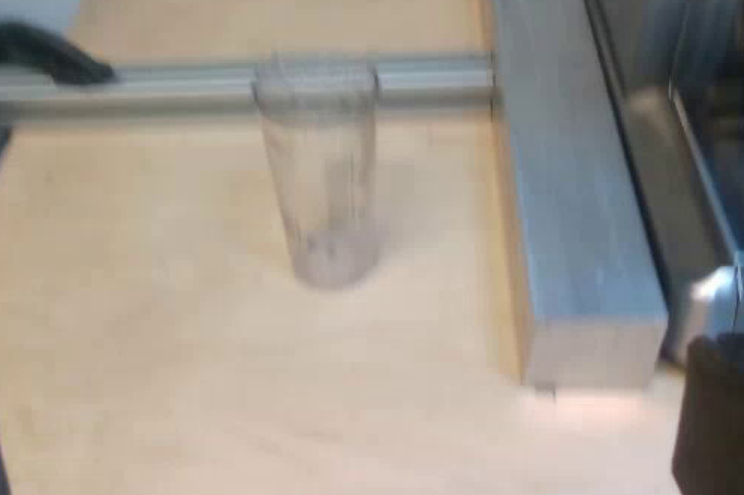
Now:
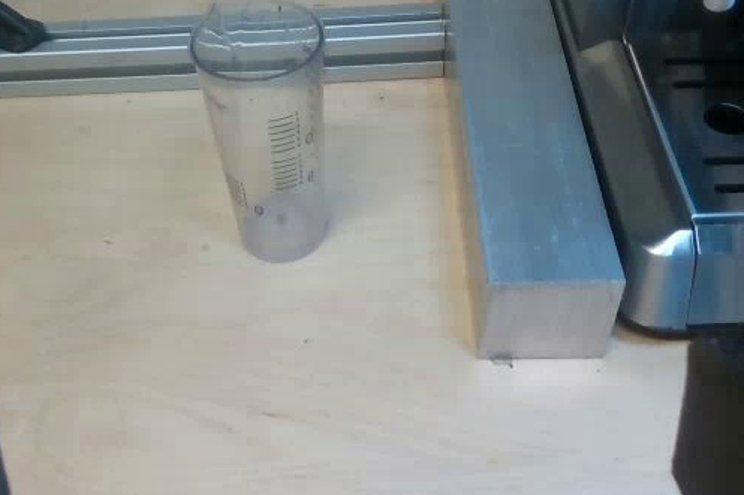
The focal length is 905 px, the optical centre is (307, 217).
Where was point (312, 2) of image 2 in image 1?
[364, 45]
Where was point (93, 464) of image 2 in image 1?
[148, 479]
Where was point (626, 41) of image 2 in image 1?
[672, 91]
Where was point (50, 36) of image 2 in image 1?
[116, 78]
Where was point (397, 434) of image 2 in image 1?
[441, 462]
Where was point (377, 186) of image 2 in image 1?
[425, 223]
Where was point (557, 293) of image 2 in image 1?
[601, 330]
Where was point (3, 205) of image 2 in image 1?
[68, 231]
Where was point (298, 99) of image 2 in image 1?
[353, 141]
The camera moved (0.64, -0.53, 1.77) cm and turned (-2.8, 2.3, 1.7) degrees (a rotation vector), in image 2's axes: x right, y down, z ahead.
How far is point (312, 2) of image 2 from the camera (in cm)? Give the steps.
Match in image 1: (364, 45)
Lens distortion: small
With the camera's turn undone = (364, 45) rotated by (2.8, -2.3, -1.7) degrees = (322, -2)
Shift in x = 322 - 312 = 10 px
Pixels from centre = 322 - 307 = 15 px
Depth = (focal length · move right - pixels from centre · move ahead) / shift = (905 · 0.64 - 15 · 1.77) / 10 = (579.2 - 26.55) / 10 = 552.65 / 10 = 55.3 cm
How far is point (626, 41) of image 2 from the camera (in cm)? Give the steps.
Match in image 1: (672, 91)
Lens distortion: small
With the camera's turn undone = (672, 91) rotated by (2.8, -2.3, -1.7) degrees = (629, 38)
Shift in x = 629 - 626 = 3 px, too small to triangulate
Estimated depth ≈ 41.8 cm
